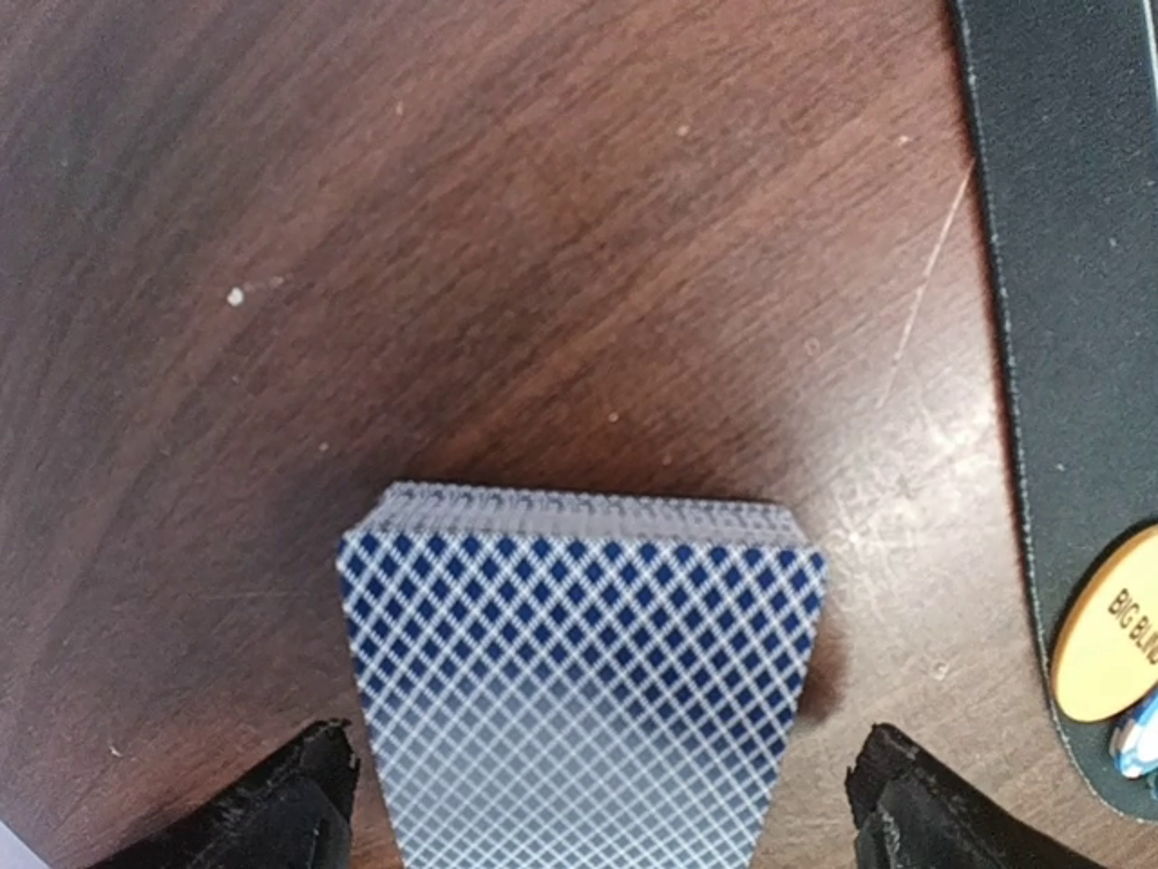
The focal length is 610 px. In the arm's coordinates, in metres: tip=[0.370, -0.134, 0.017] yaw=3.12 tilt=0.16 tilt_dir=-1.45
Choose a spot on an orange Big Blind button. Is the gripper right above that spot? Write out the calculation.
Orange Big Blind button: pixel (1108, 643)
Spot straight below the gripper: (601, 769)
Offset right in the picture: about 0.106 m
Offset up in the picture: about 0.013 m
Picture right, in the arm's axes = (cos(yaw), sin(yaw)) = (cos(3.12), sin(3.12)) = (-1.000, 0.022)
Picture up, in the arm's axes = (-sin(yaw), cos(yaw)) = (-0.022, -1.000)
Move = offset right * picture right + offset up * picture up = 0.106 * (-1.000, 0.022) + 0.013 * (-0.022, -1.000) = (-0.106, -0.011) m
New position = tip + move = (0.370, -0.134) + (-0.106, -0.011) = (0.264, -0.145) m
Distance to move = sqrt((-0.106)^2 + (-0.011)^2) = 0.107 m
Lined up (within 0.02 m)? 0.107 >= 0.02, so no
